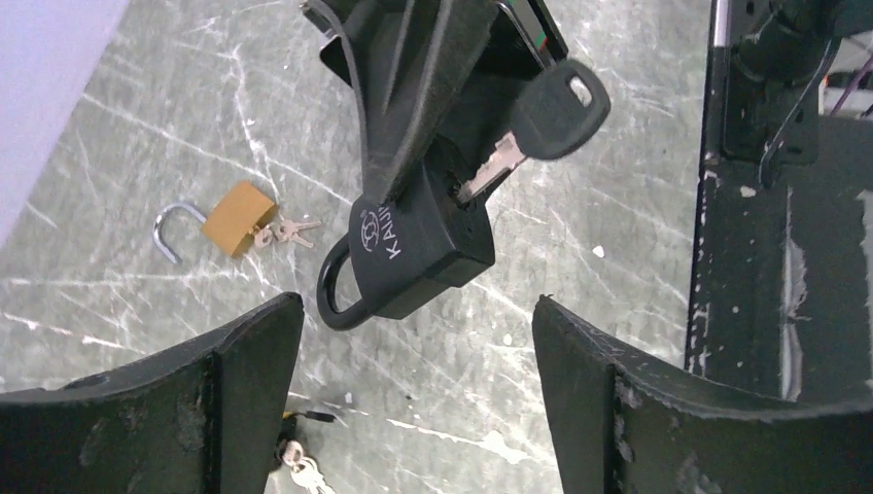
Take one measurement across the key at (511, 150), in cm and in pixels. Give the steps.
True size: about 5.6 cm
Opposite edges: (457, 197), (598, 78)
Size in the image = sqrt((598 - 457)^2 + (197 - 78)^2) = 185 px
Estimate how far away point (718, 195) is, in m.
0.37
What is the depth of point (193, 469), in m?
0.08
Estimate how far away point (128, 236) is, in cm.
47.1
